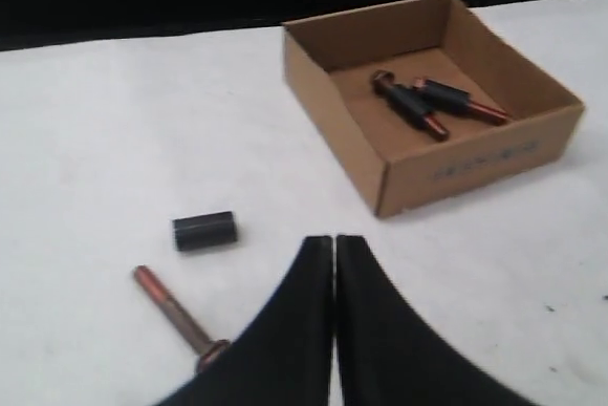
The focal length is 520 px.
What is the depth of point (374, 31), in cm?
41.2
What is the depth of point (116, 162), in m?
0.33
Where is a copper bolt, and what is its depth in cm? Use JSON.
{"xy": [208, 348], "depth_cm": 23.6}
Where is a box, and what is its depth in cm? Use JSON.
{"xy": [431, 38], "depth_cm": 44.3}
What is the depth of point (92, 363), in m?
0.24
